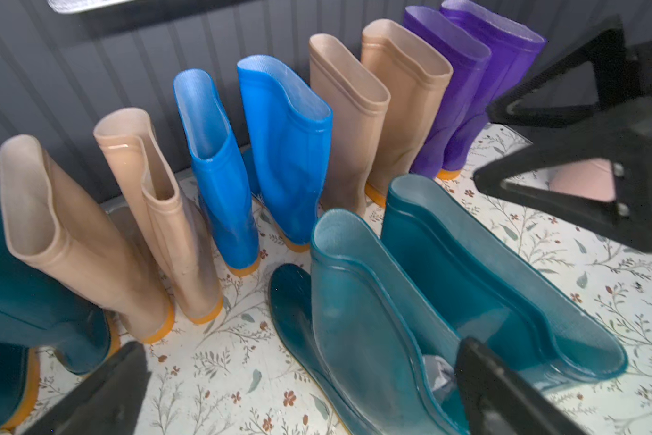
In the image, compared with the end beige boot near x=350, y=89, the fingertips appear lower.
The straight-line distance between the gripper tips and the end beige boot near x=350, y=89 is 32 centimeters.
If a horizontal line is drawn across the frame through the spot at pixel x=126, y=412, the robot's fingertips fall above it.
